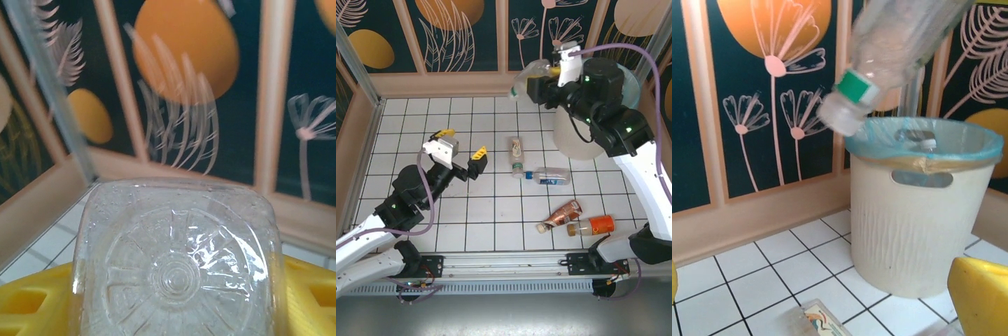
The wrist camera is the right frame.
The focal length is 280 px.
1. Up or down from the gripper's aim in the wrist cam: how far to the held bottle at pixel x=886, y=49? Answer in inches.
Up 2.4 inches.
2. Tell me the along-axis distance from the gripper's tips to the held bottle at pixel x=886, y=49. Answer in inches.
6.8 inches.
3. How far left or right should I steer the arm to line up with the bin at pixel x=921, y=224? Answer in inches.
Right 6.8 inches.
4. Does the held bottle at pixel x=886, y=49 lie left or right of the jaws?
Right.
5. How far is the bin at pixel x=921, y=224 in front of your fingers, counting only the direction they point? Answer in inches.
10.9 inches.
